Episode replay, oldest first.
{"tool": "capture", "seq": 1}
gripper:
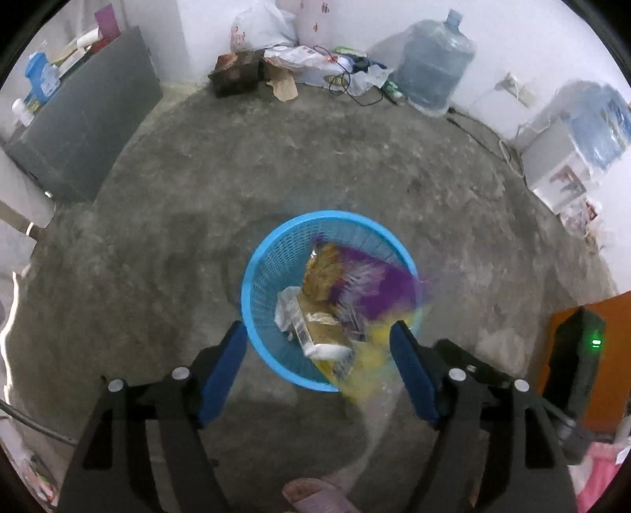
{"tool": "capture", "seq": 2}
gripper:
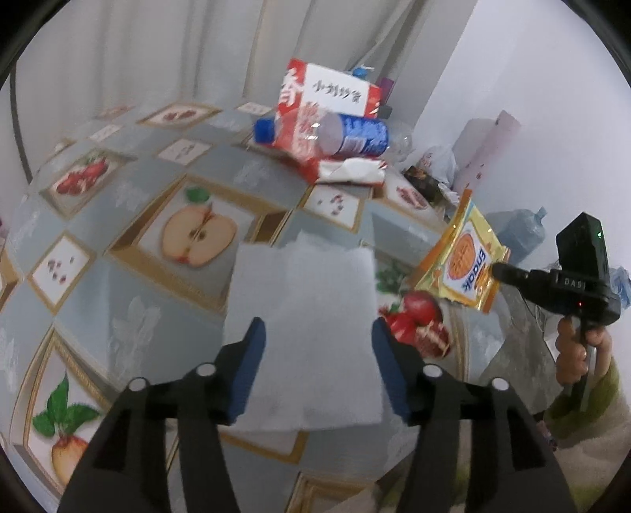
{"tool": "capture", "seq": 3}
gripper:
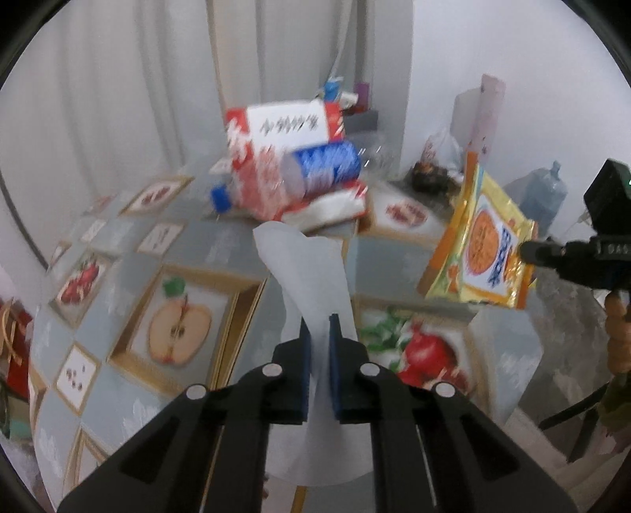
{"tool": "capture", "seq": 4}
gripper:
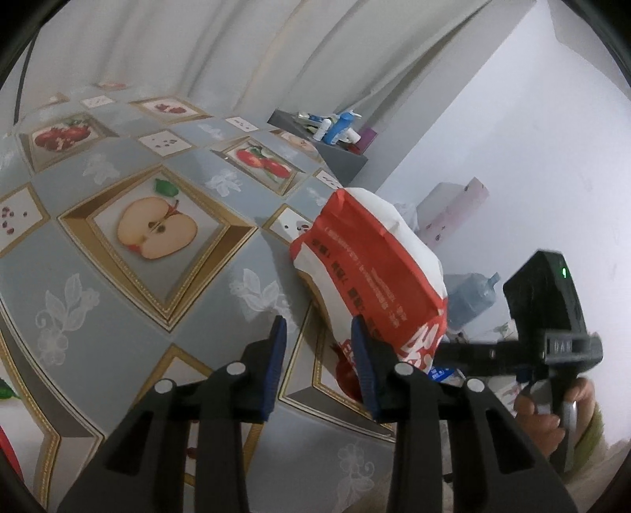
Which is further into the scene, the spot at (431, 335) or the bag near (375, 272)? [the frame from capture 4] the bag near (375, 272)
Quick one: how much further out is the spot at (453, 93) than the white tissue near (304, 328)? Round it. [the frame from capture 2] 82 centimetres
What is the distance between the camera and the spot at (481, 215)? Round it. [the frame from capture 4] 133 centimetres
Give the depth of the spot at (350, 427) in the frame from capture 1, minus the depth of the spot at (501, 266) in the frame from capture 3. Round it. 22 centimetres
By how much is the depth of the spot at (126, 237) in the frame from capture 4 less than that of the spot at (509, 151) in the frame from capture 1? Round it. 59 centimetres
